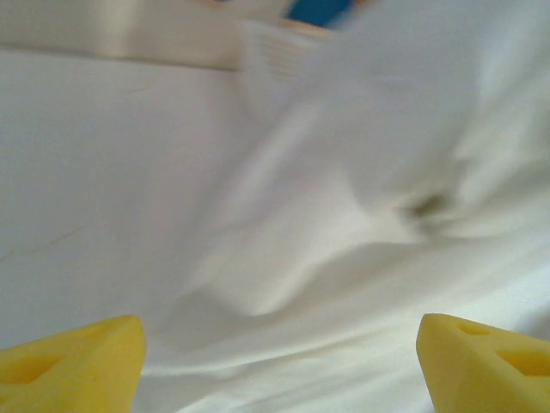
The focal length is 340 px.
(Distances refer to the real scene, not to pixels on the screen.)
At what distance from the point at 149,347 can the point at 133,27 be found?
44.2 cm

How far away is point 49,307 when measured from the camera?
300mm

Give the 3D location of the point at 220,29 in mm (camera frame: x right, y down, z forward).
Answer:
(-94, -301, 574)

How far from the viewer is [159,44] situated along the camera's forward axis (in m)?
0.538

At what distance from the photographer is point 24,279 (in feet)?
0.992

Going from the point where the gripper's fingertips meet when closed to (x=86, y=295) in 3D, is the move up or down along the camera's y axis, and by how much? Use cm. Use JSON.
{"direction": "down", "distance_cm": 5.0}

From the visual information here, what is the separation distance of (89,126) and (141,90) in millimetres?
115

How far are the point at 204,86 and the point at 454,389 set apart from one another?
0.597 m

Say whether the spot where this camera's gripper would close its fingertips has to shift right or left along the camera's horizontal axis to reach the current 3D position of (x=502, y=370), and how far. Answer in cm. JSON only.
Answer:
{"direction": "right", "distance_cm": 4.1}

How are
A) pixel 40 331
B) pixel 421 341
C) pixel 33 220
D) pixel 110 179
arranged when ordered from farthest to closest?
1. pixel 110 179
2. pixel 33 220
3. pixel 40 331
4. pixel 421 341

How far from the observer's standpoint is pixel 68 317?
30.3 centimetres

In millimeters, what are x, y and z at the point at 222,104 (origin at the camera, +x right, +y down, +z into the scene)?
(-93, -177, 591)

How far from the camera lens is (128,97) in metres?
0.487

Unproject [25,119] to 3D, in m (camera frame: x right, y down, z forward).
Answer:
(-0.291, -0.101, 0.389)

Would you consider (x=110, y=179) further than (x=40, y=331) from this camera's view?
Yes

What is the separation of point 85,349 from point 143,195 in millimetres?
364

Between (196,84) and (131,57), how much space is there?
4.29 inches

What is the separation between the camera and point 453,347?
0.077 meters

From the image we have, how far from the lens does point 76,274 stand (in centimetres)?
32.7

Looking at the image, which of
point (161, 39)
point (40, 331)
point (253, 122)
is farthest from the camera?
point (253, 122)

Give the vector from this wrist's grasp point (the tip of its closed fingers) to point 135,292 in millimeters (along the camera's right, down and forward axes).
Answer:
(-145, 53, 251)

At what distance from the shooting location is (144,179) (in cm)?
42.6

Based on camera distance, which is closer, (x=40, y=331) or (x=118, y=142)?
(x=40, y=331)

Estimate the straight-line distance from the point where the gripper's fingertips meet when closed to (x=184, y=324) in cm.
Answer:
28.7

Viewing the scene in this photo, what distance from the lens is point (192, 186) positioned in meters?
0.458

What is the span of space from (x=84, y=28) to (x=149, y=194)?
0.838ft

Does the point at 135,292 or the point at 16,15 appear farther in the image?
the point at 16,15
